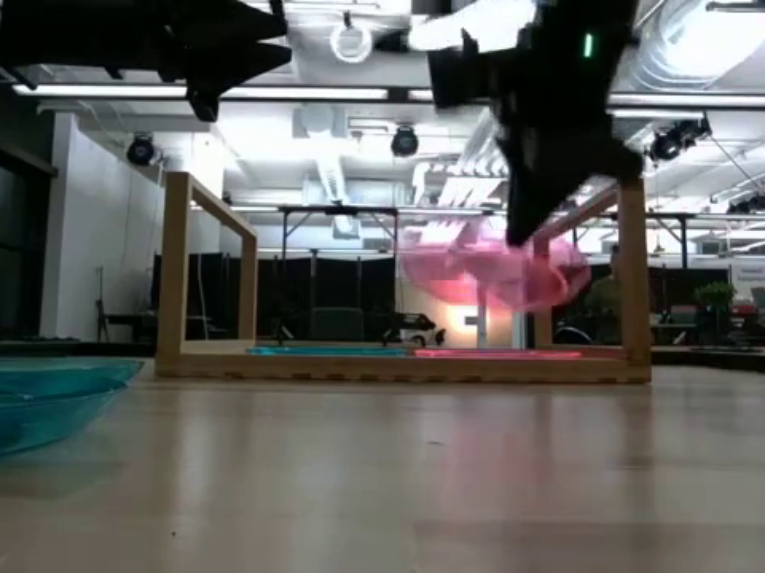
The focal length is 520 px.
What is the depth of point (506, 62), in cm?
29.4
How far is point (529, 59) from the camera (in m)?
0.30
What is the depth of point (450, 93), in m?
0.29
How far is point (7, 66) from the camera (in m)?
0.39
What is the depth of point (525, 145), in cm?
26.6
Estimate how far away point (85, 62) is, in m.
0.41
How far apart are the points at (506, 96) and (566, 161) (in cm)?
7.6
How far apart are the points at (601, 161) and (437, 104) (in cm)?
10.8
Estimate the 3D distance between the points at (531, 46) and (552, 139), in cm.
7.6
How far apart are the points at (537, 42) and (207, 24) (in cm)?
23.5
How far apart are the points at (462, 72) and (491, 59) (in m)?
0.02
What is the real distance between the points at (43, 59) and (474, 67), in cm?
34.2
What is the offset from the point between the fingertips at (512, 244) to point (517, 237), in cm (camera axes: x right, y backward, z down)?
0.1, 0.9, -0.4
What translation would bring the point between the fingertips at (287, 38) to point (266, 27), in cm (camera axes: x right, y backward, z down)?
-1.2, 2.3, 0.3
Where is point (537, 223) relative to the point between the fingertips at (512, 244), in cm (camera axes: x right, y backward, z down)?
1.2, 2.0, -1.3
